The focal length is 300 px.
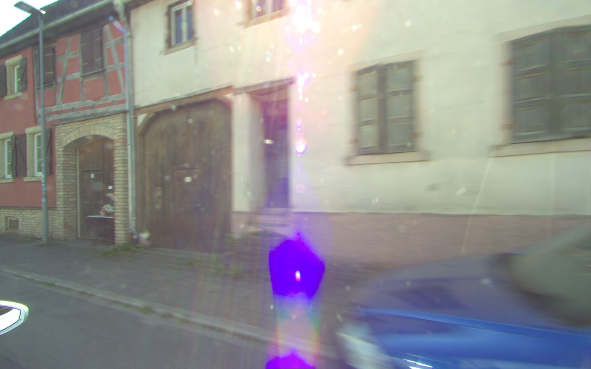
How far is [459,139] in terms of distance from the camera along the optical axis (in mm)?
4491

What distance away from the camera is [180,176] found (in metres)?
7.31

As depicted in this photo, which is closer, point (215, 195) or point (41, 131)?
point (215, 195)

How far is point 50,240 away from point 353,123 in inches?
365

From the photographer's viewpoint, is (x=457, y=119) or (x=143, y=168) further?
(x=143, y=168)

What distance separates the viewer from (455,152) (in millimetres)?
4504

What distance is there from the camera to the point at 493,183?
4.30 meters

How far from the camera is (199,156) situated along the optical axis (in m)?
7.06

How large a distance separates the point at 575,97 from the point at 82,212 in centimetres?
1143

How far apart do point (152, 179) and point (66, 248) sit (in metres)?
2.81

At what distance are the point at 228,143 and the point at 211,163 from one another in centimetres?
64

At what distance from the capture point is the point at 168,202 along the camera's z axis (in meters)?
7.53

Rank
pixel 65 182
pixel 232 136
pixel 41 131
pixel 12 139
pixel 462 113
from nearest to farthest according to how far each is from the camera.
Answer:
1. pixel 462 113
2. pixel 232 136
3. pixel 65 182
4. pixel 41 131
5. pixel 12 139

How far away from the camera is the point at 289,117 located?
5.81 m

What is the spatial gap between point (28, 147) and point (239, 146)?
27.4 feet

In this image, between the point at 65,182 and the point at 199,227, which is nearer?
the point at 199,227

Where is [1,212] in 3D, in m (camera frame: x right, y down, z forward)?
(-10.40, 0.75, 10.66)

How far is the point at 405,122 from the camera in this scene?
4736 mm

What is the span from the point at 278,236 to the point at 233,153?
1.92 metres

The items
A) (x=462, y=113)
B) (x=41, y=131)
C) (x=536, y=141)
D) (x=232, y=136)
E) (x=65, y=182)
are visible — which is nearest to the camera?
(x=536, y=141)

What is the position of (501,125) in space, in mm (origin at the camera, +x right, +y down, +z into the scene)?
(2890, -871, 4245)

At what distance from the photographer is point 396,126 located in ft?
15.7

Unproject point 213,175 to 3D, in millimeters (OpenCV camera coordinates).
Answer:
(-1881, -323, 6875)
